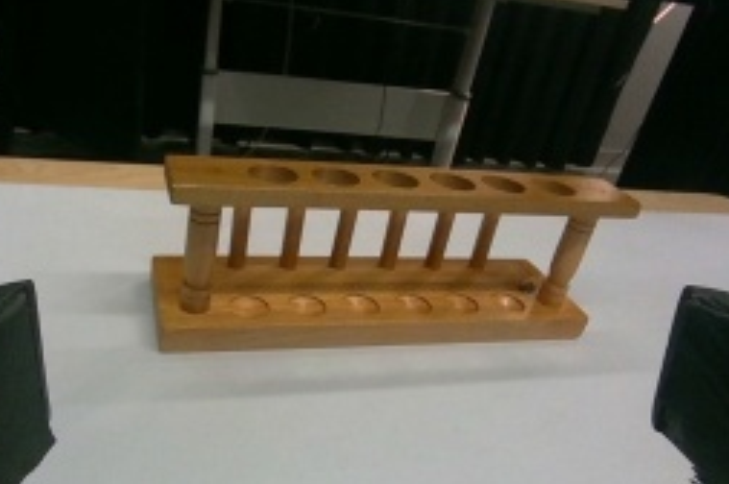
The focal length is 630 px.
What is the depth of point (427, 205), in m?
0.290
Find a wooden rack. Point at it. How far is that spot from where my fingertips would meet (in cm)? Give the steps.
Where the fingertips would meet: at (348, 319), depth ≈ 11.2 cm
Wooden rack: at (237, 301), depth ≈ 31.4 cm
Forward = object depth - fingertip depth = 31.4 - 11.2 = 20.2 cm
Right of the fingertips ≈ -3.6 cm
Down from the fingertips ≈ 0.3 cm
Total distance = sqrt(forward^2 + right^2 + down^2) = sqrt(20.2^2 + (-3.6)^2 + 0.3^2) = 20.5 cm
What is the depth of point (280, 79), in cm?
172.0
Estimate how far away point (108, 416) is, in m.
0.250
